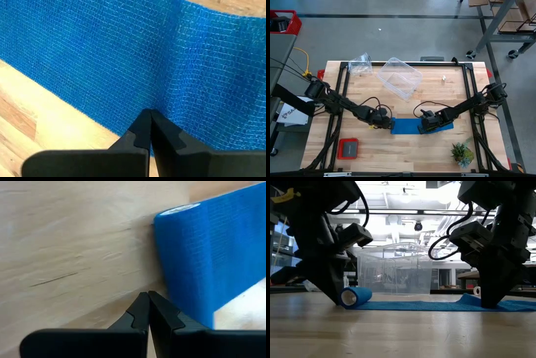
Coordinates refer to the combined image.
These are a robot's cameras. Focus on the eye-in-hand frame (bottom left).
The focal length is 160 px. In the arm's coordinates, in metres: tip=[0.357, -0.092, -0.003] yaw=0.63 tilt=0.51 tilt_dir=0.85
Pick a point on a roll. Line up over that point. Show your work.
Roll: at (192, 255)
Going straight down, the gripper lands at: (142, 293)
Offset right in the picture ≈ 0.022 m
Offset up in the picture ≈ 0.030 m
Picture right, in the arm's axes = (cos(yaw), sin(yaw)) = (cos(0.63), sin(0.63)) = (0.808, 0.589)
Picture up, in the arm's axes = (-sin(yaw), cos(yaw)) = (-0.589, 0.808)
Move = offset right × picture right + offset up × picture up = 0.022 × (0.808, 0.589) + 0.030 × (-0.589, 0.808) = (0.000, 0.037) m
Goal = tip + move = (0.357, -0.092) + (0.000, 0.037) = (0.357, -0.055) m
Length of the move = √(0.000² + 0.037²) = 0.037 m
Lined up to begin with (within 0.02 m)? 0.037 ≥ 0.02, so no
